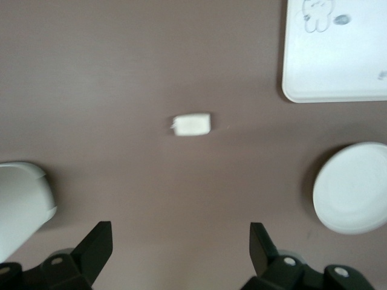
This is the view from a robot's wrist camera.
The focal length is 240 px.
### What's the depth of the bun at column 193, row 124 in this frame? A rough figure will do.
Roughly 42cm.

### How wide is the bun at column 193, row 124 from the gripper's point of view? A rough figure will do.
Roughly 4cm.

### Tell me the distance between the camera and the plate at column 353, row 188. A rough figure will do.
Roughly 50cm.

